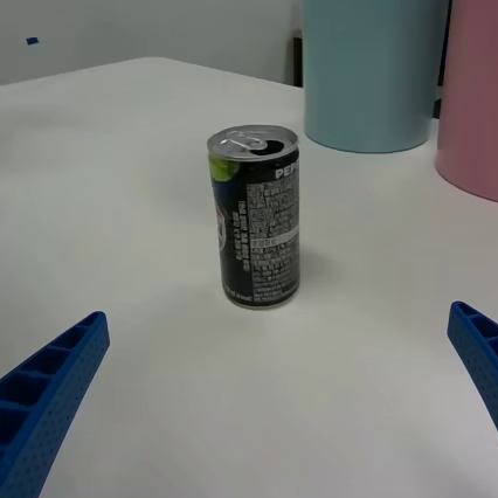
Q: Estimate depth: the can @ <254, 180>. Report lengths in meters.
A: Looks like 0.245 m.
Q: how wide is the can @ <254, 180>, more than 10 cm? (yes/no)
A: no
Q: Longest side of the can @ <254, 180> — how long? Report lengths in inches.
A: Somewhere around 4.4 in.
